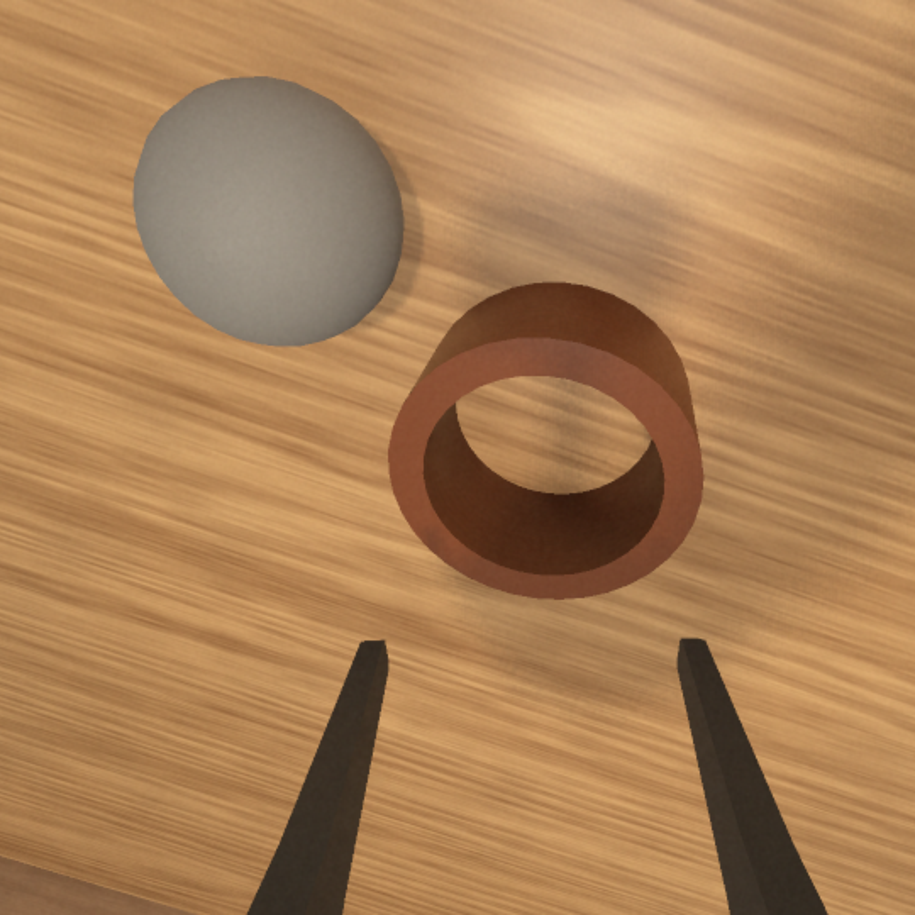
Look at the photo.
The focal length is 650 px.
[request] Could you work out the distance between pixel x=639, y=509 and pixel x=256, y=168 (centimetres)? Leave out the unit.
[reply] 15.3
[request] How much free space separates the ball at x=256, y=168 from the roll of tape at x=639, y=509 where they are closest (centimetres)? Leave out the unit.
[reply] 2.4
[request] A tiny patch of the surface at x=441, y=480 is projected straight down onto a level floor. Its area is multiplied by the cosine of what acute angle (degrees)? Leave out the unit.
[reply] 90
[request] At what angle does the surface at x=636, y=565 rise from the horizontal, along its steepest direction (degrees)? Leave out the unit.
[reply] 0
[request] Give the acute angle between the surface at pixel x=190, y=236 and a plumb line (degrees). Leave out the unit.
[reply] 80
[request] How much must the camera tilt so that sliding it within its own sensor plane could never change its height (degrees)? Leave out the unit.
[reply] 36
